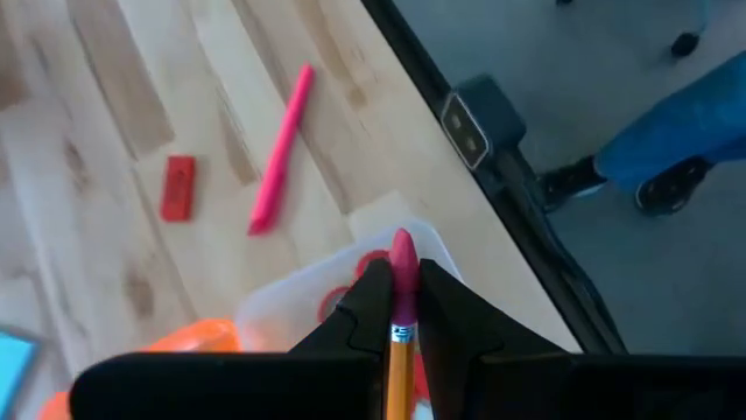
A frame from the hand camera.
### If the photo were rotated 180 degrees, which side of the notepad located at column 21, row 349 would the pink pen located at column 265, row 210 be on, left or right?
left

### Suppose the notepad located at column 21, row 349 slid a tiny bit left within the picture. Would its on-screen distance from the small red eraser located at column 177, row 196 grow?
yes

